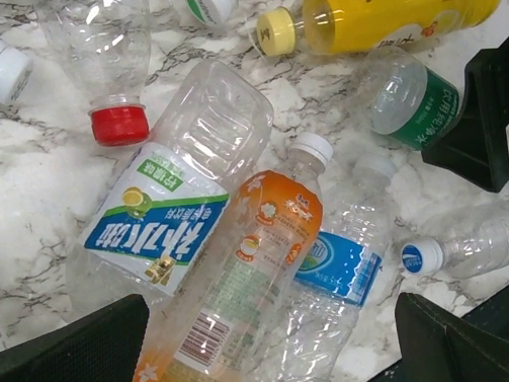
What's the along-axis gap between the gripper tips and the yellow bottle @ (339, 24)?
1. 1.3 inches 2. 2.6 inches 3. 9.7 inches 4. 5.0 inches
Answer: 3
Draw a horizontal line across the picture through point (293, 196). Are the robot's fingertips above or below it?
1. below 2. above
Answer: 1
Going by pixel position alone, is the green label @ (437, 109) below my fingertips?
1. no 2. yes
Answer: 1
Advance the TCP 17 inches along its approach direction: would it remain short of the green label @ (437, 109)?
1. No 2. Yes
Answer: 1
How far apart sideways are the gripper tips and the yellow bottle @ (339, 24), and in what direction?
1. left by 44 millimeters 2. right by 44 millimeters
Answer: 2
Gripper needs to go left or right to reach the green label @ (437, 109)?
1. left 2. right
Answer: 2
